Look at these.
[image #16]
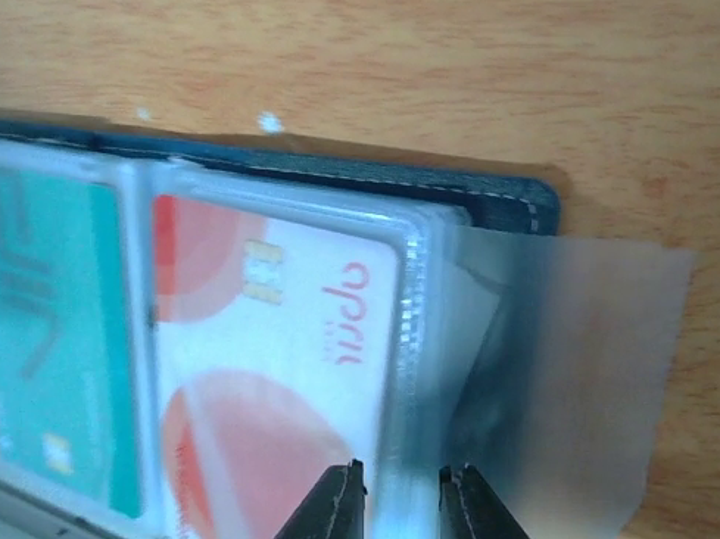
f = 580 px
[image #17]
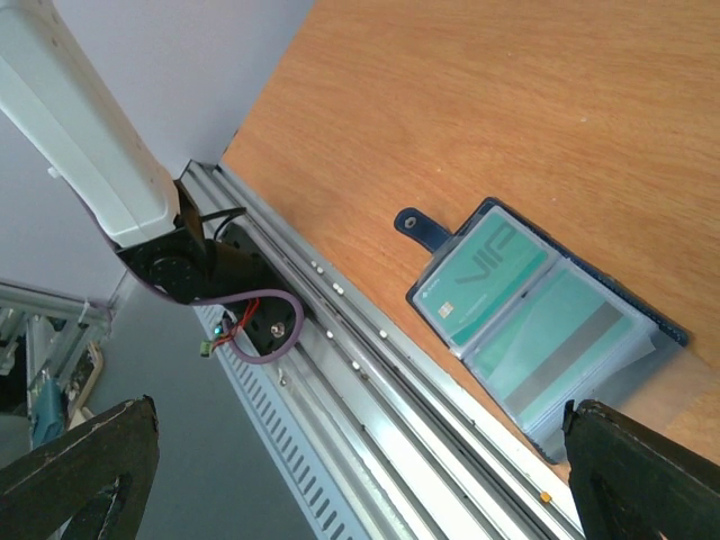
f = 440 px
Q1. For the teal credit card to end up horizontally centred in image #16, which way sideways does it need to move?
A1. Right.

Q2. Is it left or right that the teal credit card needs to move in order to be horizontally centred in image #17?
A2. Left.

